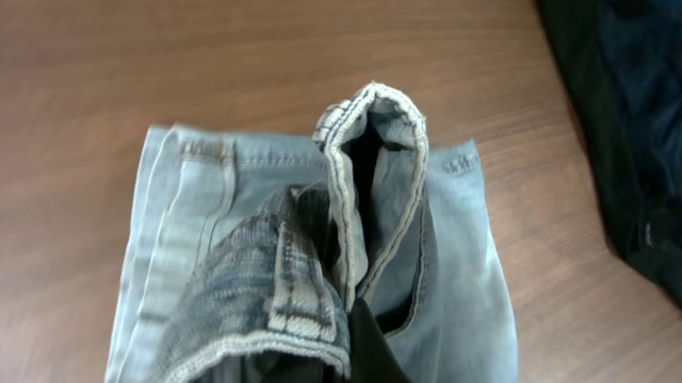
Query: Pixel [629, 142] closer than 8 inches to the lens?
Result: No
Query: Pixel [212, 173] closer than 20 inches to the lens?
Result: Yes
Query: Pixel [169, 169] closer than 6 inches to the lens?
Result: No
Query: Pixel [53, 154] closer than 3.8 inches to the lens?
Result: No
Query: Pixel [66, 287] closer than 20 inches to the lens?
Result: Yes
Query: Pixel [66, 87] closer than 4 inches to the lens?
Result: No
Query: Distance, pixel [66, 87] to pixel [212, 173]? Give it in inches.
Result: 4.2 inches
